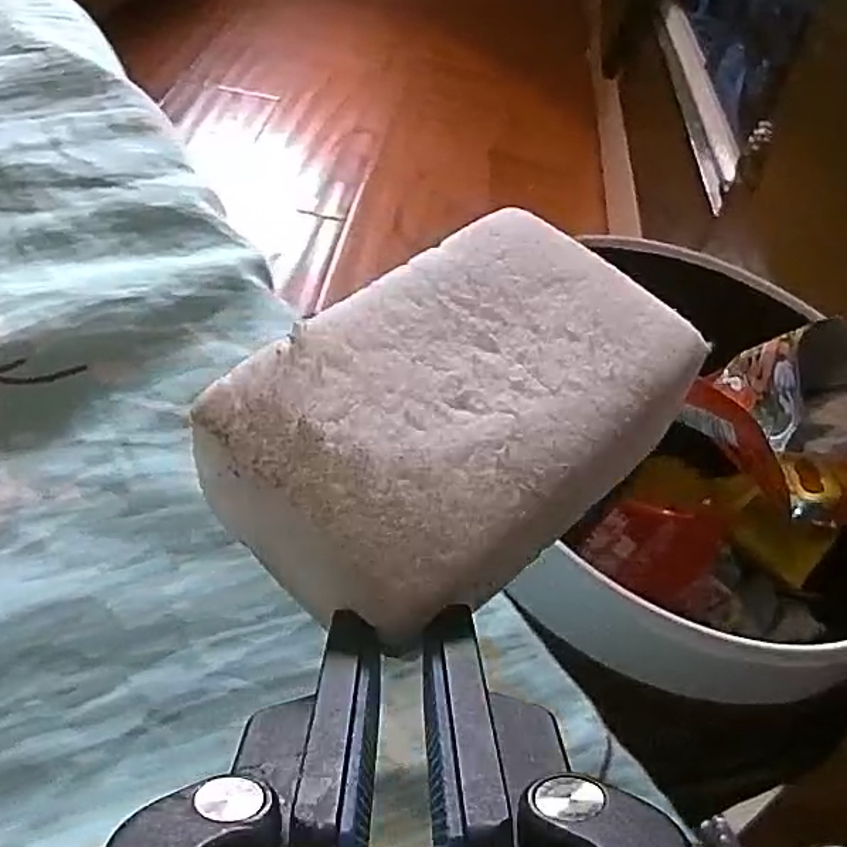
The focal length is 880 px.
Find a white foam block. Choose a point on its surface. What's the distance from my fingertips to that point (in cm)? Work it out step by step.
Where the fingertips would meet: at (388, 641), depth ≈ 13.1 cm
White foam block: at (397, 455), depth ≈ 12.3 cm
Ahead = object depth − fingertip depth = 12.3 − 13.1 = -0.8 cm
Right of the fingertips ≈ 0.1 cm
Down from the fingertips ≈ -2.9 cm
Straight-line distance = √(ahead² + right² + down²) = √((-0.8)² + 0.1² + (-2.9)²) = 3.0 cm
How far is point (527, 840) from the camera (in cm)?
7.6
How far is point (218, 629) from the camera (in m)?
0.17
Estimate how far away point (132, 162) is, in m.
0.27
